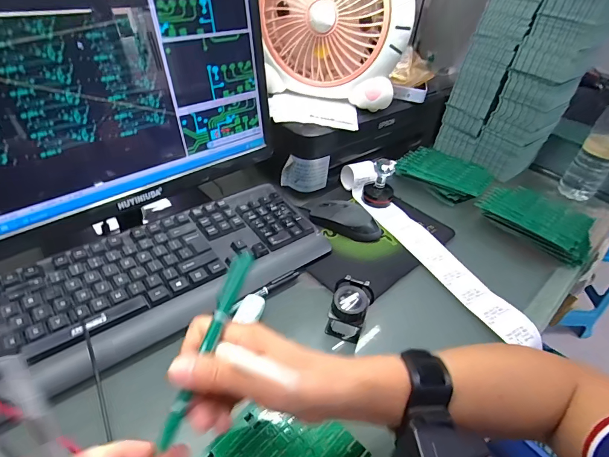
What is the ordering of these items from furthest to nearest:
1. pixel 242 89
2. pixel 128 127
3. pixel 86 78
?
1. pixel 242 89
2. pixel 128 127
3. pixel 86 78

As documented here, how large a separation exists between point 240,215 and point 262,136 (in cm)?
14.0

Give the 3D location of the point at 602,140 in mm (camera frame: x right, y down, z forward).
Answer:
(523, -153, 616)

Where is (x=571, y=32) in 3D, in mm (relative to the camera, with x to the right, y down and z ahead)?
(435, -318, 581)

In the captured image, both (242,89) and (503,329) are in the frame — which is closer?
(503,329)

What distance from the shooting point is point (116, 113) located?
1.382ft

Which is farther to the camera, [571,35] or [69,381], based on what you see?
[571,35]

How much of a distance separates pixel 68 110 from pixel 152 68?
0.102 meters

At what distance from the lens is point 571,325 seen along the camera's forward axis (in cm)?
125.5

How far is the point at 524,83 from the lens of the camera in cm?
64.8

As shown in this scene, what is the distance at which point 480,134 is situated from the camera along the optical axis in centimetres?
73.2

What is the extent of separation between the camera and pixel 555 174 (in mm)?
734

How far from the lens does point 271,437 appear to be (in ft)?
1.024

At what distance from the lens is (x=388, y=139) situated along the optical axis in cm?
71.5

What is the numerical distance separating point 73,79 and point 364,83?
0.409 m

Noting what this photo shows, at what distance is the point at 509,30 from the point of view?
63.6 cm

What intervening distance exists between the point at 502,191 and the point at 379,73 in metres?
0.293

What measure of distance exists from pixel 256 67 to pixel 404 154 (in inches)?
13.98

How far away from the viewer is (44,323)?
368mm

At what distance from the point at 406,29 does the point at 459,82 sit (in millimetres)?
238

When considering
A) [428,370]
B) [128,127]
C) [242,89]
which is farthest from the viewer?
[242,89]

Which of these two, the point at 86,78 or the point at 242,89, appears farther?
the point at 242,89

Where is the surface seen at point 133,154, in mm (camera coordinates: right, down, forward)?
(-313, -135, 680)
